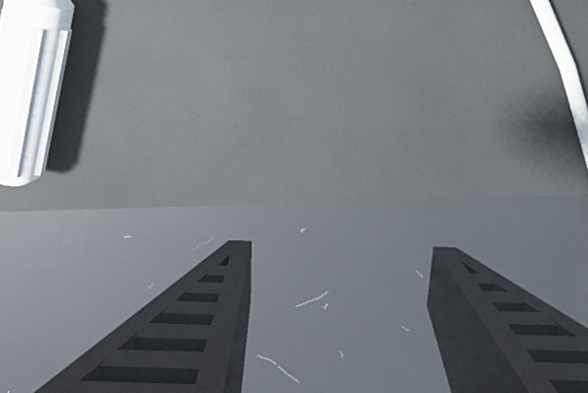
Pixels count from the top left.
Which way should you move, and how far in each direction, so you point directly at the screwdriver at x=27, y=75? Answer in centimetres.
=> 9.3cm to the left and 1.5cm up
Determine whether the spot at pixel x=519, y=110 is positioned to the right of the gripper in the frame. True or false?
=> true
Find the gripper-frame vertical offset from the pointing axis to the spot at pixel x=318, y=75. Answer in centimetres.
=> 1.1cm up
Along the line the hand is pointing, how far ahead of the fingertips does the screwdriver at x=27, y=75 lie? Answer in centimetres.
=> 10.1cm
